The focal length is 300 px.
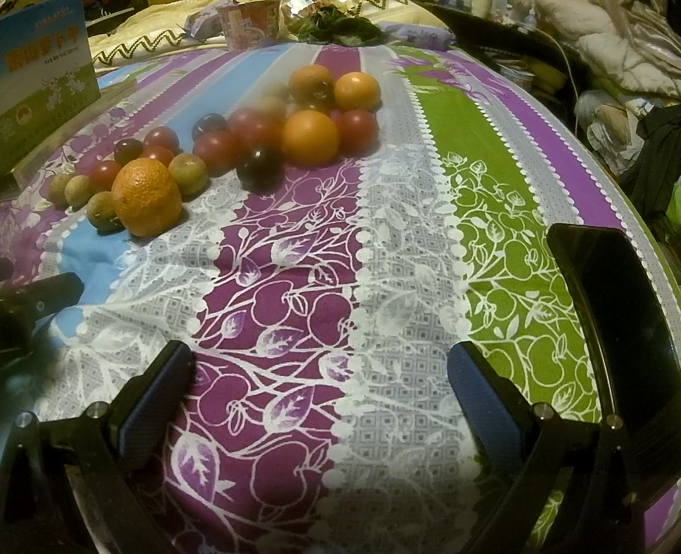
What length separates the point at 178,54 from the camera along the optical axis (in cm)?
46.9

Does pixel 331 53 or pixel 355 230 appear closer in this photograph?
pixel 355 230

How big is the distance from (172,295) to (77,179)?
14.2 cm

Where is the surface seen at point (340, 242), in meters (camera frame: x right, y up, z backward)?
(0.000, 0.015, -0.132)

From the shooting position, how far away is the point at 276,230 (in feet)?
0.45

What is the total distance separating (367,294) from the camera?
11.8 centimetres

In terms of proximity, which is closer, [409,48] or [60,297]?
[60,297]

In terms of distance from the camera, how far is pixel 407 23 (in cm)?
45.0

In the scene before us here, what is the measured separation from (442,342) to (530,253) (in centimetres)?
7.0

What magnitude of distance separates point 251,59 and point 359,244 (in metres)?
0.42

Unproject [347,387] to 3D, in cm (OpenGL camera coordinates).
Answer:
(0.3, -3.7, -9.6)

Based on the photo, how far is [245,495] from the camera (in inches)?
2.70

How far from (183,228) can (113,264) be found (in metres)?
0.04

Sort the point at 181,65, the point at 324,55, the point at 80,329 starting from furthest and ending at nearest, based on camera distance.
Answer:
the point at 181,65 → the point at 324,55 → the point at 80,329

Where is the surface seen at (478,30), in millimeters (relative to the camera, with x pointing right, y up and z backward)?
(542, 892, -751)

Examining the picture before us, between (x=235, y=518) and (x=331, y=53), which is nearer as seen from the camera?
(x=235, y=518)

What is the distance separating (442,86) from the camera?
0.851ft

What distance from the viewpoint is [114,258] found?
0.419 ft

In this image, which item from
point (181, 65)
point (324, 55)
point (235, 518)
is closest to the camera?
point (235, 518)

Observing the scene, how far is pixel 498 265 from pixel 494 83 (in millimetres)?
320

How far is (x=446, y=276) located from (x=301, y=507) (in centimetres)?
10.2

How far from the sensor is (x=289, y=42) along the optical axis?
0.47 meters

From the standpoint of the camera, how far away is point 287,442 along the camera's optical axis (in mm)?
82
